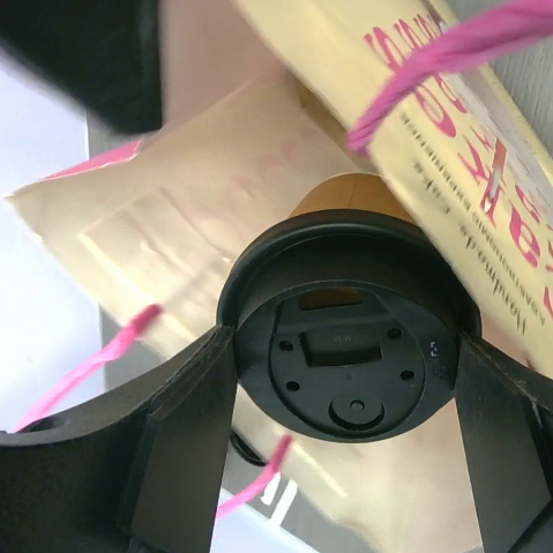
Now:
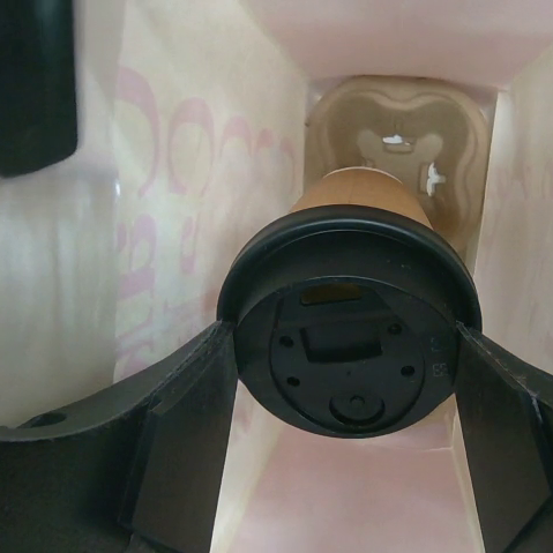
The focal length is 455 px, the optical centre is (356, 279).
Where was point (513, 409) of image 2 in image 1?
on the gripper
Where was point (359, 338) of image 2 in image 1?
moved
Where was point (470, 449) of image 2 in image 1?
on the gripper
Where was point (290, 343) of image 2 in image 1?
moved
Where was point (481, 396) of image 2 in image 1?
on the gripper
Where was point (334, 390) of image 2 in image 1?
moved
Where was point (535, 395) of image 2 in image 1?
on the gripper
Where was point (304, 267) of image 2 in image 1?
moved
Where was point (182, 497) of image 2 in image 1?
on the gripper
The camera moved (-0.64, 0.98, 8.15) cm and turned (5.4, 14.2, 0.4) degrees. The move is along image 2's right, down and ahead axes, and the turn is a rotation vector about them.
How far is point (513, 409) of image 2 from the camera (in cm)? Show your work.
In image 1: it moves with the camera, so can't triangulate
Depth by eye ≈ 9.3 cm
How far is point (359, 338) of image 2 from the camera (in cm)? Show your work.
In image 1: it moved, so can't triangulate
Depth by eye ≈ 14.2 cm
